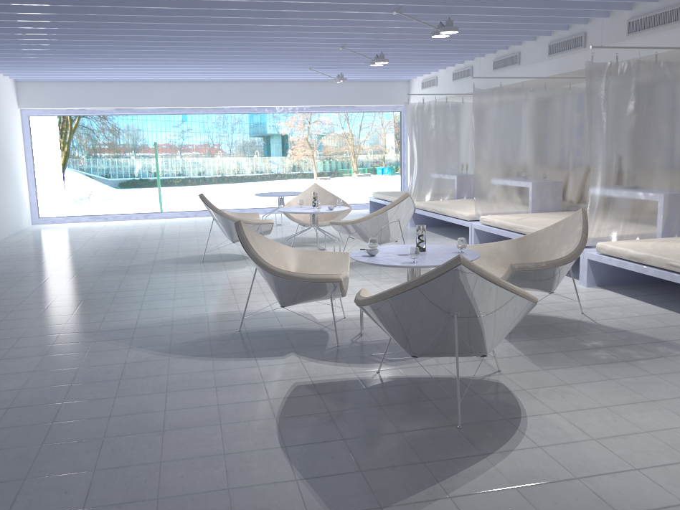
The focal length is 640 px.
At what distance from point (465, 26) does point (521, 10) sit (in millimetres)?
748

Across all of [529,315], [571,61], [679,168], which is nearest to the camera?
[529,315]

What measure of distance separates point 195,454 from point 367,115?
12.1m

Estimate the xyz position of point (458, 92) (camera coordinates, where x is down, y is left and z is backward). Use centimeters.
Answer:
(-257, -188, -1010)

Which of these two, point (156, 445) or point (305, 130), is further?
point (305, 130)

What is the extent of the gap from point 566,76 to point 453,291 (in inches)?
232

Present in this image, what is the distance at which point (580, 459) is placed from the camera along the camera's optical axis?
249cm

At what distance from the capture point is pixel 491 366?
355 cm

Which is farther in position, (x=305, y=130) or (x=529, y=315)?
(x=305, y=130)

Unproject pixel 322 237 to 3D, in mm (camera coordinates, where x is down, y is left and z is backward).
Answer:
(-249, 245, -8829)

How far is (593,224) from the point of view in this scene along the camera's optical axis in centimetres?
540

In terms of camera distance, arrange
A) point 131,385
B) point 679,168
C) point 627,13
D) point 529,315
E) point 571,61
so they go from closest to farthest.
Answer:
1. point 131,385
2. point 529,315
3. point 679,168
4. point 627,13
5. point 571,61

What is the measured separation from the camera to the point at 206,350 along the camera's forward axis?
155 inches

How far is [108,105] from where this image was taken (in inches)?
435

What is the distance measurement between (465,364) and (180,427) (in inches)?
63.5

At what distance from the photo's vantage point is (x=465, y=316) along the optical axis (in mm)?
2864

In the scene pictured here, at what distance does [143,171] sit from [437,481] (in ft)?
38.9

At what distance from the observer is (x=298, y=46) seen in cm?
787

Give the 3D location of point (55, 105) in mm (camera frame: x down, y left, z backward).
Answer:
(-2573, 4883, -10849)

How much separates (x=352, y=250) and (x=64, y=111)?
256 inches

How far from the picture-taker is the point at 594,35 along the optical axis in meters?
6.74

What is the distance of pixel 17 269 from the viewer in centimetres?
685

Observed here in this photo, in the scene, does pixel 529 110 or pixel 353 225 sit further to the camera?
pixel 529 110
